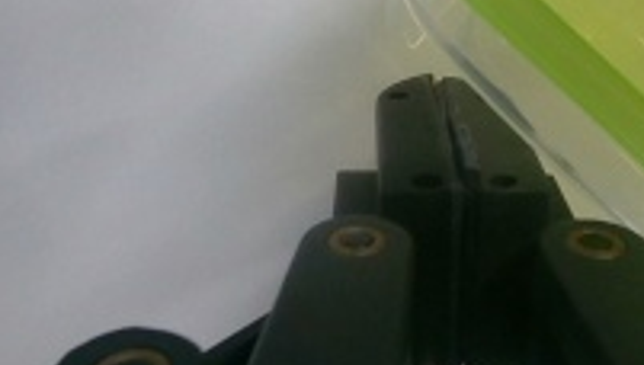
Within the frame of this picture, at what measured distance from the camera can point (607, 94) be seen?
132mm

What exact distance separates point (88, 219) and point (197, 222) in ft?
0.054

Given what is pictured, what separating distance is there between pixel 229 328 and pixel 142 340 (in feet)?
0.162

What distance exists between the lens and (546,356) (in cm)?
7.3

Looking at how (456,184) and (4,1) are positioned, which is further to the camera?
(4,1)

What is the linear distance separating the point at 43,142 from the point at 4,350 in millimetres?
31

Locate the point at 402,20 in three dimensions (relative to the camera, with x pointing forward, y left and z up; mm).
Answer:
(126, -15, 30)

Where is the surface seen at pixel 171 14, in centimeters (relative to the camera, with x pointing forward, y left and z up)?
(11.9, 2.5, 2.9)

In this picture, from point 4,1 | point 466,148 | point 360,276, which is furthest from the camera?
point 4,1

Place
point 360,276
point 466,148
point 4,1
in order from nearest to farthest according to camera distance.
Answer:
point 360,276 < point 466,148 < point 4,1

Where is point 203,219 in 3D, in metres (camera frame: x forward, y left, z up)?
(0.116, 0.019, -0.006)

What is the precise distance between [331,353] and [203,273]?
0.187ft

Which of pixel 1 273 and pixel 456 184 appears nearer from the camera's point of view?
pixel 456 184

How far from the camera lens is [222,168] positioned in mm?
118

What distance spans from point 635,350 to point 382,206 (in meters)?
0.033

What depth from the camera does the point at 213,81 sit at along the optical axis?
0.392ft

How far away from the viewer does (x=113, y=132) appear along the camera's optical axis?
11.5 cm

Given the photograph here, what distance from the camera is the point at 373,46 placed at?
12.7 centimetres

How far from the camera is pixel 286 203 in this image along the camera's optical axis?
11.9 cm

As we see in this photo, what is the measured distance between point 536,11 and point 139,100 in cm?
7.6

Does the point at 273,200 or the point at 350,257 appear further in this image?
the point at 273,200

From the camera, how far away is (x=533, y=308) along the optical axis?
0.077 meters

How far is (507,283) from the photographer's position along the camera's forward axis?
8.1 cm
